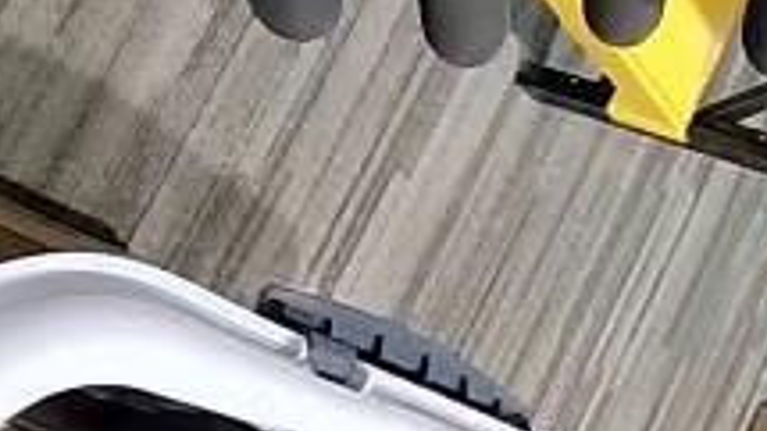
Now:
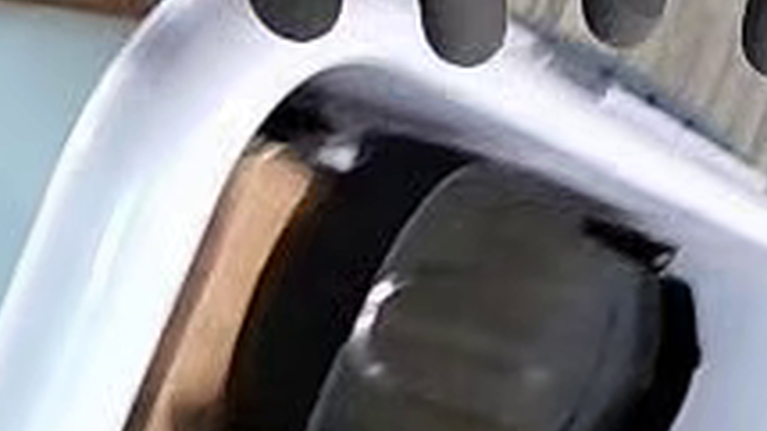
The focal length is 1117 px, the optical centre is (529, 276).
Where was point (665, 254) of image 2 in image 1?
out of view
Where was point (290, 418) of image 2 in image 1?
out of view
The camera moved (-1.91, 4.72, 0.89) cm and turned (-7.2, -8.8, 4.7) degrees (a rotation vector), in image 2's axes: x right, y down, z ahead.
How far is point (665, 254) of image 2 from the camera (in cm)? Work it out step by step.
Match in image 1: out of view, so can't triangulate
Depth: about 51.0 cm
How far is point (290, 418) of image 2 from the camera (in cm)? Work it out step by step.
Match in image 1: out of view, so can't triangulate
Depth: about 34.2 cm
